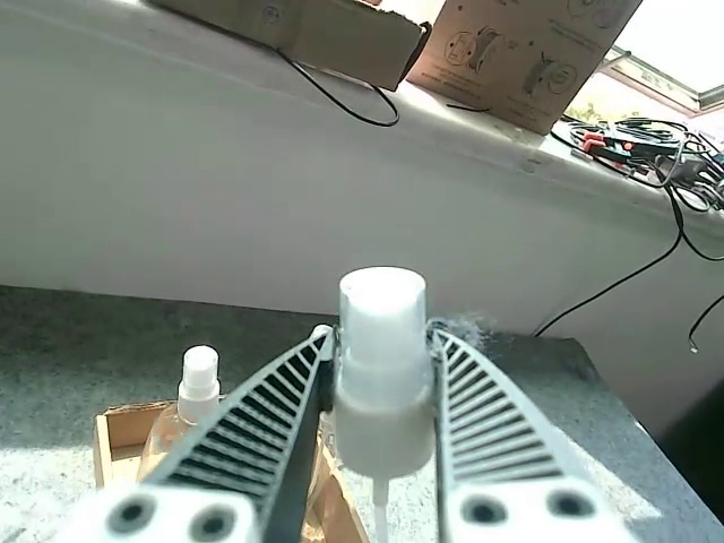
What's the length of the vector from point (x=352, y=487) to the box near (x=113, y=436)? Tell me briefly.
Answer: Roughly 7.4 in.
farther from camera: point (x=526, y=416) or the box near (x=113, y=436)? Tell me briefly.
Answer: the box near (x=113, y=436)
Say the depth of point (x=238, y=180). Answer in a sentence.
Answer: It's roughly 17.4 in from the lens.
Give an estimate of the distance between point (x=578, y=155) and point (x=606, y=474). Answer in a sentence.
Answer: It's about 13.6 in.
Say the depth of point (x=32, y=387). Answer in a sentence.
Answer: The camera is 14.9 in from point (x=32, y=387).
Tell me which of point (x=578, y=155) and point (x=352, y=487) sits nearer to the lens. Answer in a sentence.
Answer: The closer one is point (x=352, y=487).
